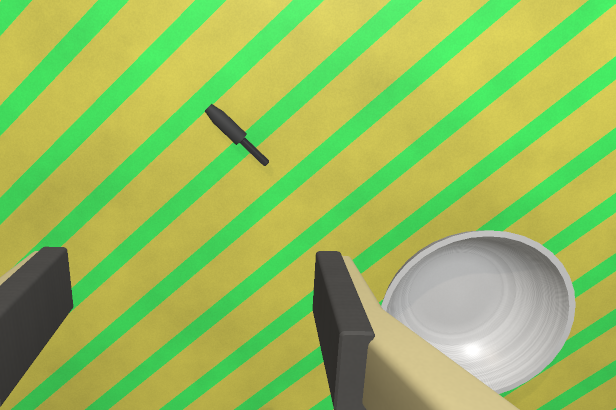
Distance from the claw tips to the plug is estimated at 10.4 cm.
The fingertips would draw level with the bowl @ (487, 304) after a forward move of 10.3 cm.
The approach depth from the fingertips to point (551, 179) is about 10.6 cm.
The lateral and vertical move bringing the gripper in line with the bowl is 14.5 cm to the right and 7.5 cm down.
To line up with point (551, 179), the gripper must shift right.
